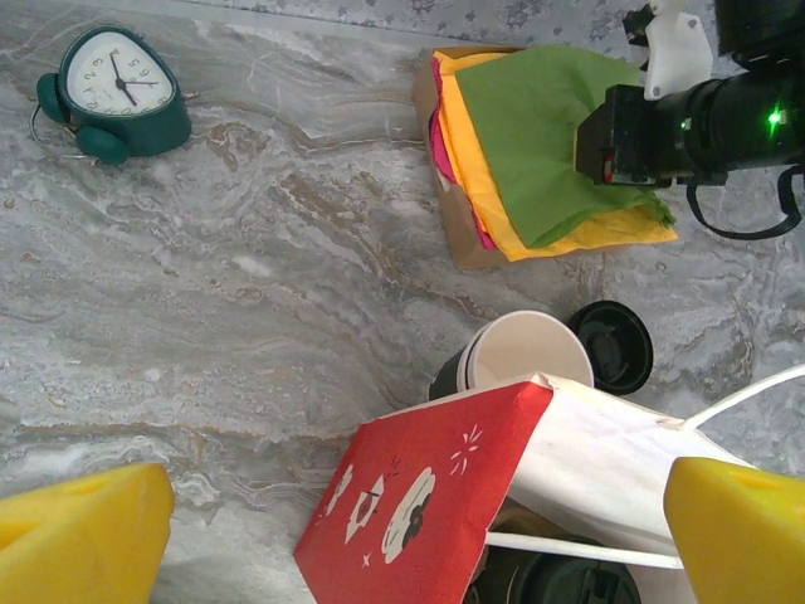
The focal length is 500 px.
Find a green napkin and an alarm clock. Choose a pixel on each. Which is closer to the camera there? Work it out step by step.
Green napkin: at (541, 120), depth ≈ 48.3 cm
Alarm clock: at (113, 86), depth ≈ 37.5 cm
Depths: 37.5 < 48.3
Closer to the camera: alarm clock
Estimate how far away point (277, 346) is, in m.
0.40
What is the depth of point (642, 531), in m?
0.29
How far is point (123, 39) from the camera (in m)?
0.38
